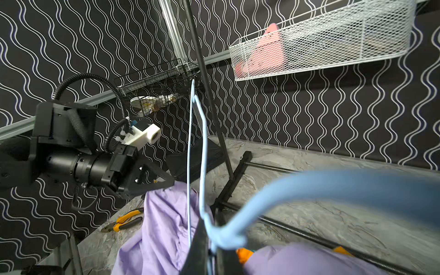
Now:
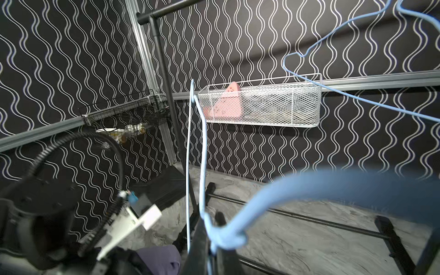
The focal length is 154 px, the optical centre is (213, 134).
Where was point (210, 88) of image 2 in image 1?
[243, 40]
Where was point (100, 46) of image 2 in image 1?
[126, 14]
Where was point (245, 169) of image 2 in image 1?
[286, 137]
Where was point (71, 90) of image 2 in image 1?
[106, 62]
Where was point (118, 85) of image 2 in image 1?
[147, 56]
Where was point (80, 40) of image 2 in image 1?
[107, 9]
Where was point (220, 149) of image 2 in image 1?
[256, 116]
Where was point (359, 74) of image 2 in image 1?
out of view
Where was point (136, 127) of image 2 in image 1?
[167, 97]
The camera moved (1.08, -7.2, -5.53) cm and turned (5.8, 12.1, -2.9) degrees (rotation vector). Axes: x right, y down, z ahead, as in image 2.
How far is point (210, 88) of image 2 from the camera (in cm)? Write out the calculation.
Same point in image 1: (243, 40)
Lens distortion: small, but non-square pixels can throw off triangulation
Depth ≈ 70.9 cm
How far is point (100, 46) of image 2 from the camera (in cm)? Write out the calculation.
Same point in image 1: (126, 14)
Lens distortion: small, but non-square pixels can throw off triangulation
Depth ≈ 63.4 cm
